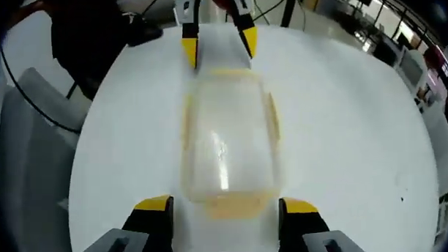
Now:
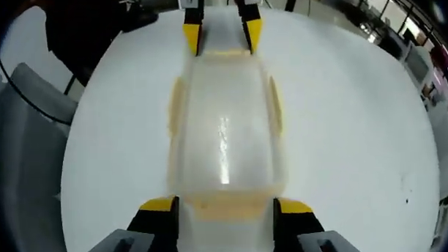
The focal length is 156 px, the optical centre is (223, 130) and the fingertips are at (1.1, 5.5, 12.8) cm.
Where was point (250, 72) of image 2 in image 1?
[249, 84]
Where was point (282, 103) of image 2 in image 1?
[280, 115]
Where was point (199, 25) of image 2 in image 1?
[196, 39]
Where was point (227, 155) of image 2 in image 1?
[228, 160]
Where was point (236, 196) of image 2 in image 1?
[239, 196]
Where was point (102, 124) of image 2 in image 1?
[110, 134]
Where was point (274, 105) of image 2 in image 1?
[272, 116]
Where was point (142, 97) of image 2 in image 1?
[150, 110]
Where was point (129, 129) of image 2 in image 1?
[138, 138]
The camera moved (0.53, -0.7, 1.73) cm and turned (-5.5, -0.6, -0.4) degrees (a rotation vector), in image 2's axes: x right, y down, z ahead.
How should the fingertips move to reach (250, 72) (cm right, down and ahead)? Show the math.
Match in image 1: (249, 84)
Lens distortion: small
Corrected for the turn = (249, 84) rotated by (5.5, 0.6, 0.4) degrees = (252, 67)
Shift in y = 67 − 72 = -5 px, too small to triangulate
Estimated depth ≈ 19.0 cm
Right of the camera ≈ 3.6 cm
Down from the camera ≈ -7.6 cm
From the fingertips = (right, down, depth) − fingertips = (3.6, -7.6, 19.0) − (1.1, 5.5, 12.8) = (2.5, -13.1, 6.2) cm
Between the fingers? no
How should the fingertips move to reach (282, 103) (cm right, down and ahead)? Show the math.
Match in image 1: (280, 115)
Lens distortion: small
Corrected for the turn = (280, 115) rotated by (5.5, 0.6, 0.4) degrees = (283, 100)
Shift in y = 100 − 103 = -3 px, too small to triangulate
Estimated depth ≈ 17.1 cm
Right of the camera ≈ 7.0 cm
Down from the camera ≈ -3.2 cm
From the fingertips = (right, down, depth) − fingertips = (7.0, -3.2, 17.1) − (1.1, 5.5, 12.8) = (5.9, -8.7, 4.3) cm
Between the fingers? no
